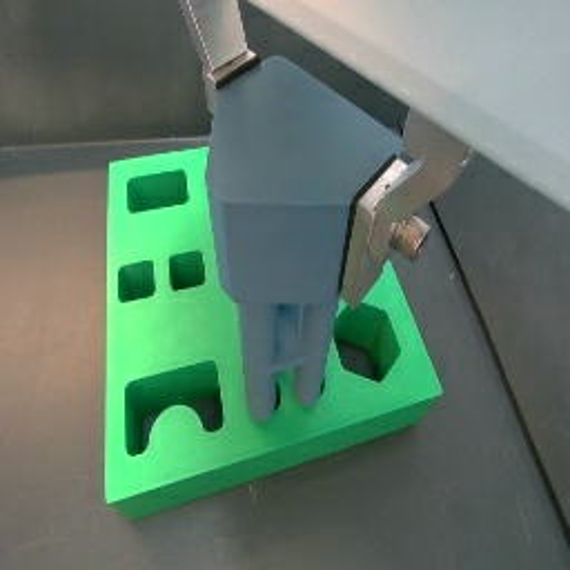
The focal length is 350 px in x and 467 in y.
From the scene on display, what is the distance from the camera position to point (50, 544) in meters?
0.233

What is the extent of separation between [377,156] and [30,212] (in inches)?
14.74

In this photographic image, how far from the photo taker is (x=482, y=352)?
323mm

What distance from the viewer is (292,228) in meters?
0.118

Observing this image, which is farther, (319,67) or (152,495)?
(319,67)

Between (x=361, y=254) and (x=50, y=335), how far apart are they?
0.954 ft

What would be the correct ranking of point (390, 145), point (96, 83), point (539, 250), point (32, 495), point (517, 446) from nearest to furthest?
point (390, 145)
point (32, 495)
point (517, 446)
point (539, 250)
point (96, 83)

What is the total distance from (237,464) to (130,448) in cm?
7.0

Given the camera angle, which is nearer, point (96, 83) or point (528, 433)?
point (528, 433)

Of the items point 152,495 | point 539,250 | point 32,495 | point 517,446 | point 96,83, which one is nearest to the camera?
point 152,495

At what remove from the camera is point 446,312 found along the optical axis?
0.340 meters

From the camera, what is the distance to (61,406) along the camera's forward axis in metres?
0.273

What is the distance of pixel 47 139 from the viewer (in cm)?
39.9

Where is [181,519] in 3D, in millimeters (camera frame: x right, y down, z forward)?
(-69, 126, 246)

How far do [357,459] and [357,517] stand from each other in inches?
1.24

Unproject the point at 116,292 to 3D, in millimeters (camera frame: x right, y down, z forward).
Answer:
(-124, 5, 265)

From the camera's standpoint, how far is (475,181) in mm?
369

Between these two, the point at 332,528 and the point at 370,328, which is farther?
the point at 370,328

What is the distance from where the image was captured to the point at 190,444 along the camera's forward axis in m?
0.221

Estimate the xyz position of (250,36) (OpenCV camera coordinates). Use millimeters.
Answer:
(-31, -207, 384)

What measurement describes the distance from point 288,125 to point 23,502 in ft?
0.880

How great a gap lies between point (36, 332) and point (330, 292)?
28.1 centimetres

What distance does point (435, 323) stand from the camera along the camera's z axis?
0.334m
